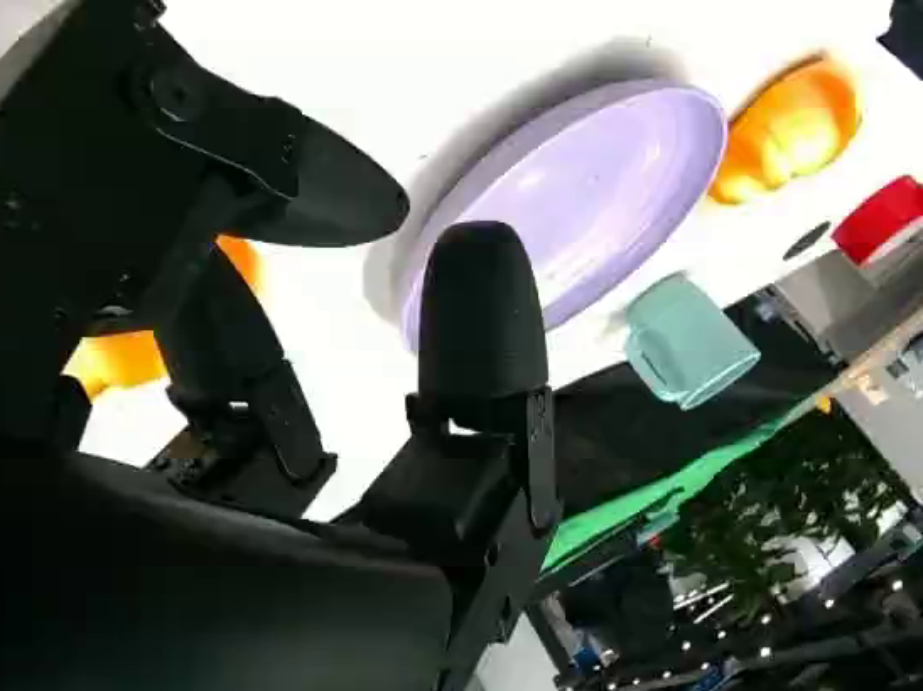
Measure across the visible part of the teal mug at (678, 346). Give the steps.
Real size ≈ 8.5 cm
Edges: (642, 381), (720, 308)
Size in pixels = √((720 - 642)² + (381 - 308)²) = 107 px
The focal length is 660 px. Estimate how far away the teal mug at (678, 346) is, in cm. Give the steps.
Depth = focal length × real size / size in pixels = 660 × 8.5 / 107 = 52.4 cm
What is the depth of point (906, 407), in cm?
241.1
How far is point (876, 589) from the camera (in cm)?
376.5
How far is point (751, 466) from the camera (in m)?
3.561
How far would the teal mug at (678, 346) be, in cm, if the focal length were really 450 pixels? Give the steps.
Depth = focal length × real size / size in pixels = 450 × 8.5 / 107 = 35.7 cm
